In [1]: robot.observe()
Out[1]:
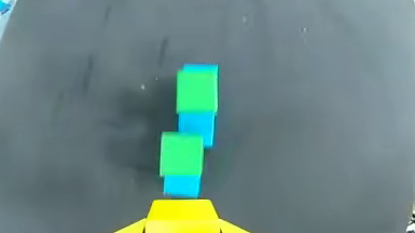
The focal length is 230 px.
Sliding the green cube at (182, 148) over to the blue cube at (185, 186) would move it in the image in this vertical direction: down.
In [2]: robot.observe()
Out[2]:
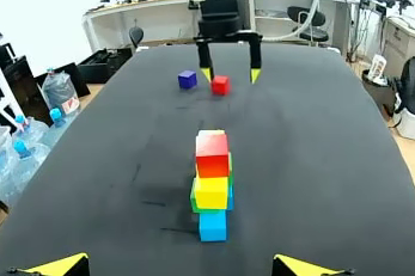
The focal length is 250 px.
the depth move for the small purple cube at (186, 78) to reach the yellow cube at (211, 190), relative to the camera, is closer
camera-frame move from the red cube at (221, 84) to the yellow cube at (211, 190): 6cm to the left, 20cm down and 27cm back
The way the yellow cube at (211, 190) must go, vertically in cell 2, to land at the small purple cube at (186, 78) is up.
